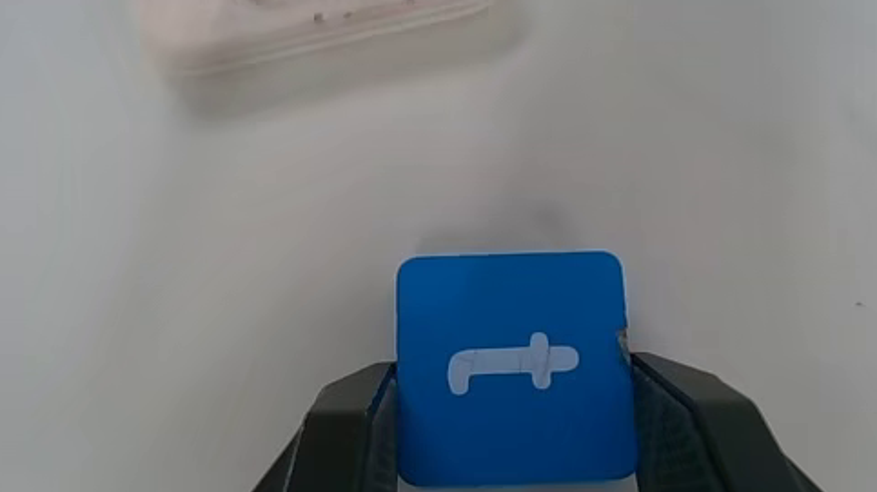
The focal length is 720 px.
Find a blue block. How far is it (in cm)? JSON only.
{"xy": [511, 342], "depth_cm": 9.4}
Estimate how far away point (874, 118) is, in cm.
12.9
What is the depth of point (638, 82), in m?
0.129
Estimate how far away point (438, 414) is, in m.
0.093
